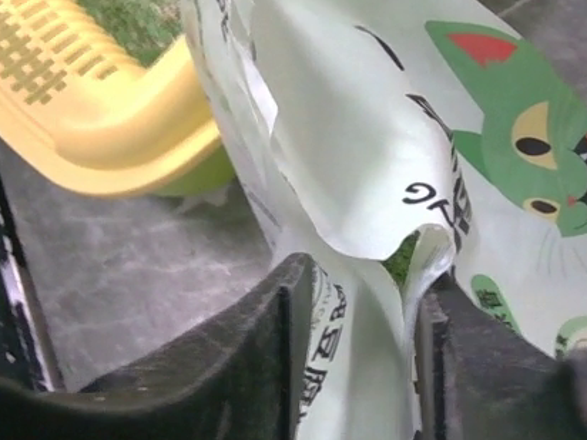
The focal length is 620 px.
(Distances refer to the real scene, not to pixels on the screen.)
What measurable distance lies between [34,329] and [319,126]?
320 millimetres

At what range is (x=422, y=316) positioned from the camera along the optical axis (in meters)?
0.12

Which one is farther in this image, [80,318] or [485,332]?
[80,318]

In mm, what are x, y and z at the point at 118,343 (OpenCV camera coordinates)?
(-101, 73, 386)

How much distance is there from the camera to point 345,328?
149 mm

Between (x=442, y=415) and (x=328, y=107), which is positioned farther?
(x=328, y=107)

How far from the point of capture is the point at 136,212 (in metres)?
0.41

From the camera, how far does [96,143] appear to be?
31.4 centimetres

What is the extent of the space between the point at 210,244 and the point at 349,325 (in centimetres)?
24.7

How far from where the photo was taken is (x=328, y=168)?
0.14 metres

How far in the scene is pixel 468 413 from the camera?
73 millimetres

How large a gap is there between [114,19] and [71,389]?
24.6cm

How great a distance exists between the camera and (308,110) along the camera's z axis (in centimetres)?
14.9

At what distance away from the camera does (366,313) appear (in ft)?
0.47

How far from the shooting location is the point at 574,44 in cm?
34.5

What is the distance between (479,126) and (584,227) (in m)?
0.05

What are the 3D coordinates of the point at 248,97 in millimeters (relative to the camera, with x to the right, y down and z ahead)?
(-10, -30, 153)

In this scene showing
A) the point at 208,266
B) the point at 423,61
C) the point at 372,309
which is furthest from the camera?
the point at 208,266

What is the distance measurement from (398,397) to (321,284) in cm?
3.3

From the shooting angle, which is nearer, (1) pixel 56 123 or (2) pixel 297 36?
(2) pixel 297 36

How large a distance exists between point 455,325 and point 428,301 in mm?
18

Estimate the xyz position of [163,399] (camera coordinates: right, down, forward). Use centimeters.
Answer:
(-1.4, 2.0, 7.1)

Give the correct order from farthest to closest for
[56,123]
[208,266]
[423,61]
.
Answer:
1. [208,266]
2. [56,123]
3. [423,61]
